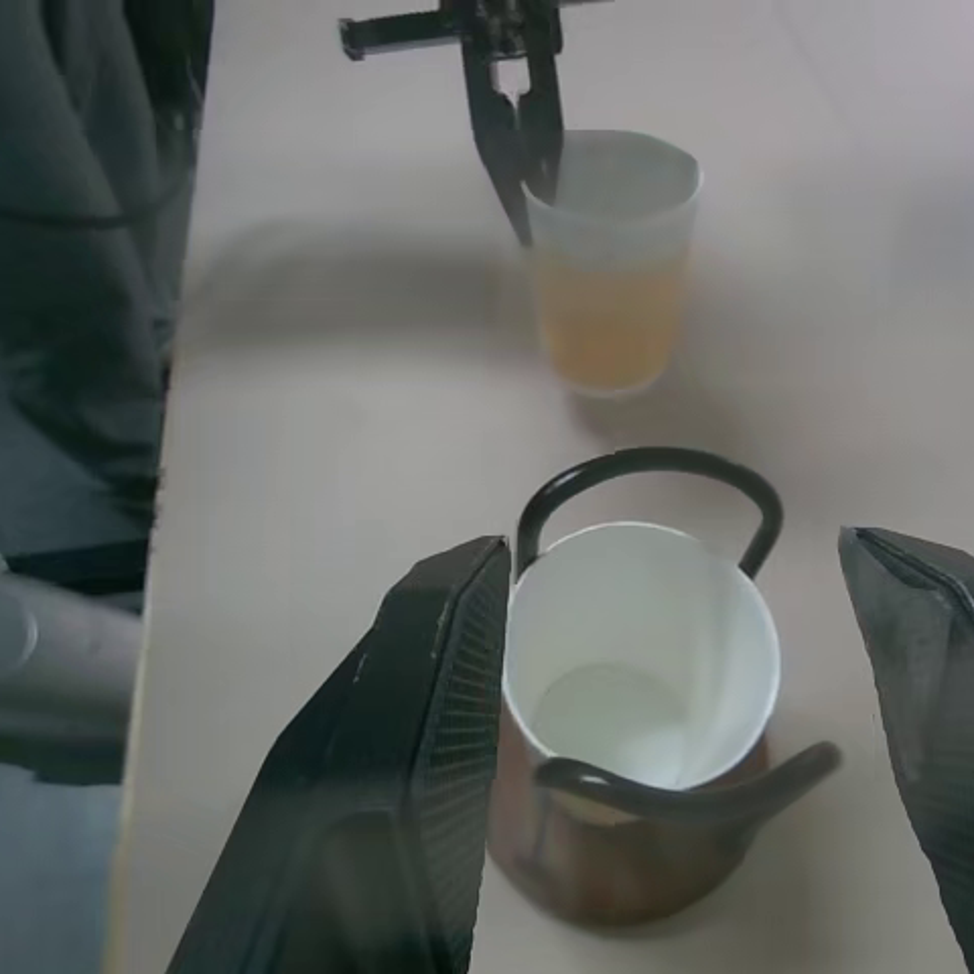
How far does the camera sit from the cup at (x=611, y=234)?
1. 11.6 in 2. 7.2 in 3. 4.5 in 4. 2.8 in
1.

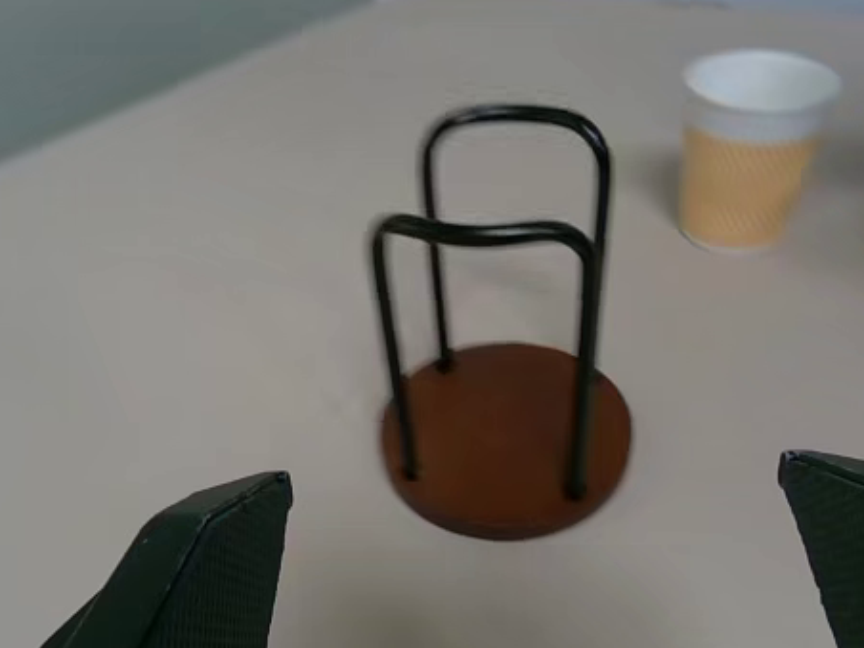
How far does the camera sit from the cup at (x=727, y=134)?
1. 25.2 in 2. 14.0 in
2.

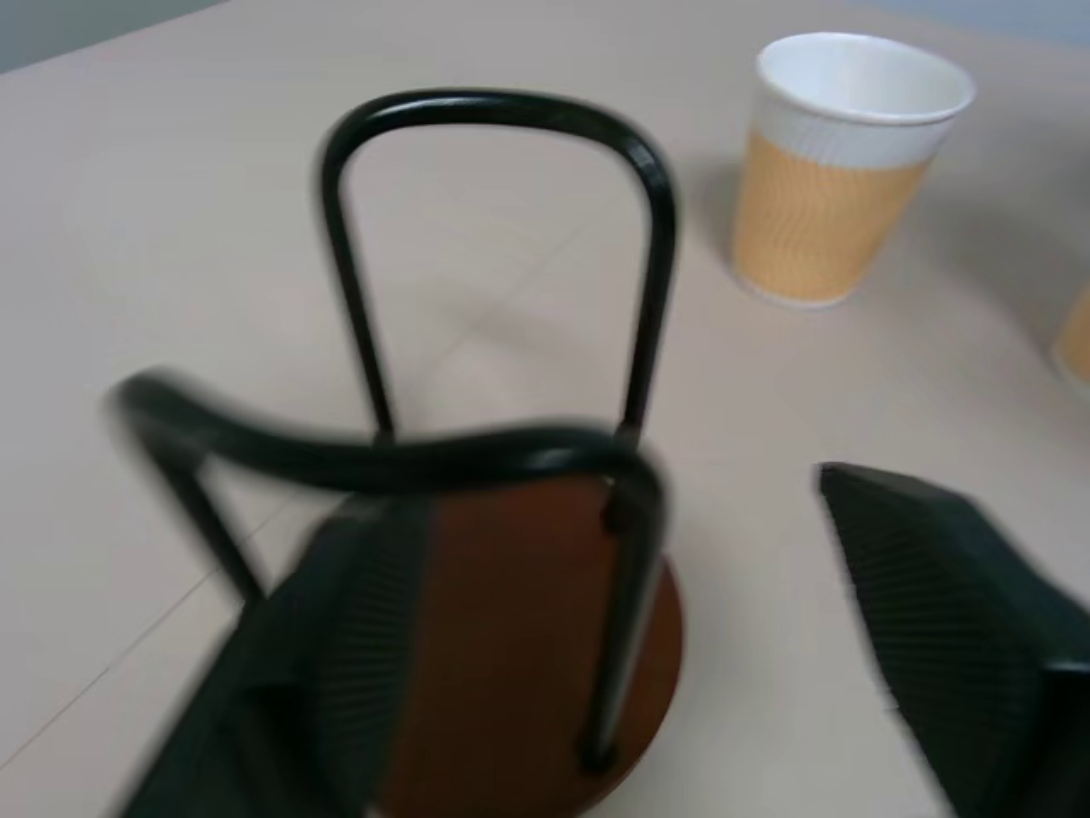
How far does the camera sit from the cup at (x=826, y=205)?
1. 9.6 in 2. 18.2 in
1.

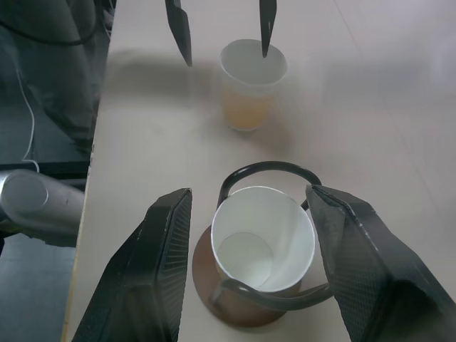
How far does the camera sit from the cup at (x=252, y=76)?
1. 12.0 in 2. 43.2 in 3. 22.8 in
1.

